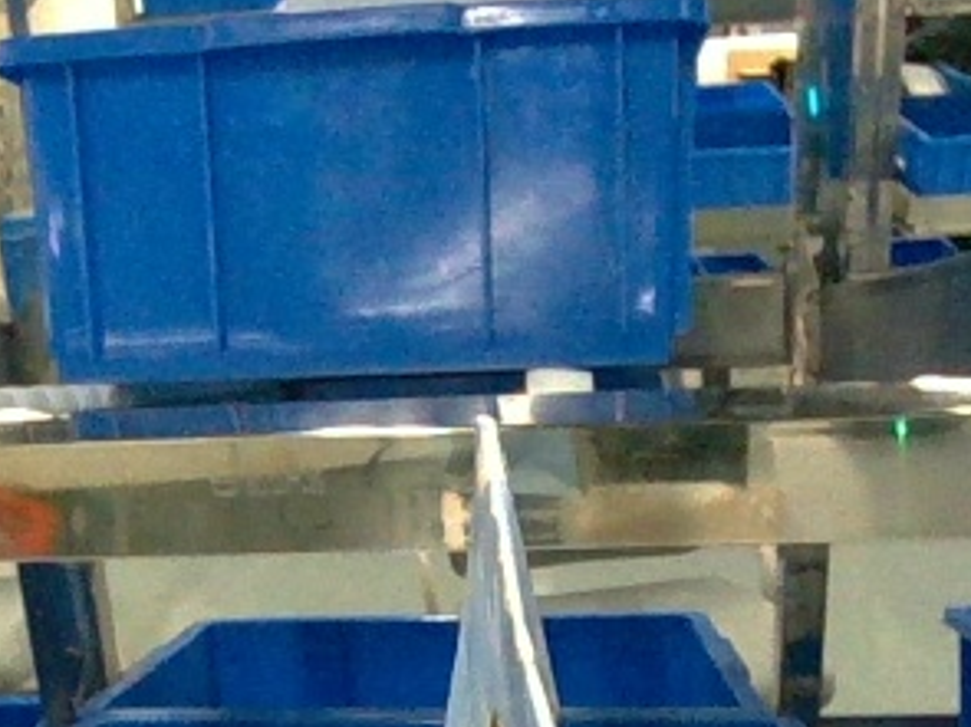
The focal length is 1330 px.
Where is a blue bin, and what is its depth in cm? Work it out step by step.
Pixel: (518, 126)
Edge pixels: (39, 203), (687, 177)
Apparent span = sqrt((687 - 39)^2 + (203 - 177)^2) = 649 px
Actual span: about 32.2 cm
Distance = focal length * actual span / apparent span = 1330 * 32.2 / 649 = 66.0 cm
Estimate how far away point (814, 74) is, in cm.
97.7
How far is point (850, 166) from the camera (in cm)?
100.0
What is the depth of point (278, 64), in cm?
63.3
